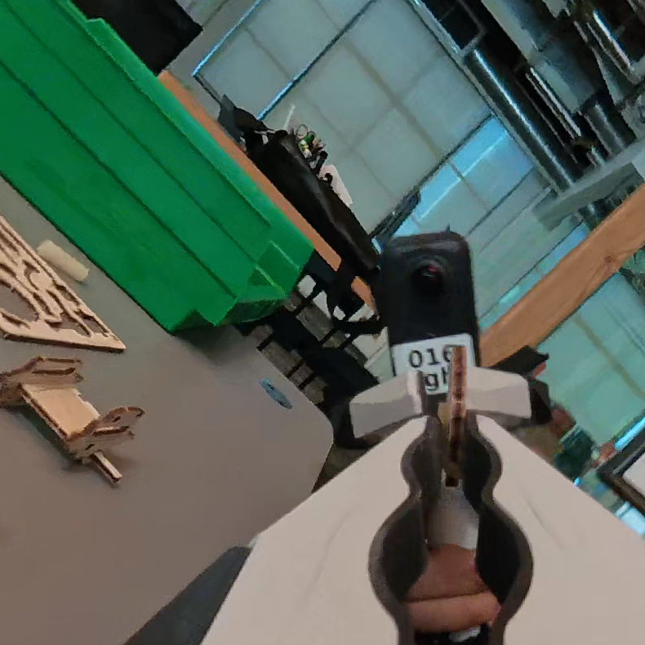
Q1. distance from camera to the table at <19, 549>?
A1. 8.2 inches

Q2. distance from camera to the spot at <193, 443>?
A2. 14.3 inches

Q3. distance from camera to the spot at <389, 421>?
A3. 7.9 inches

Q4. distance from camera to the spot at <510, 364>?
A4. 95.0 inches

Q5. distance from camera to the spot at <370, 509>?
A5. 3.9 inches

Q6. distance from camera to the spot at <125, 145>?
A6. 18.7 inches

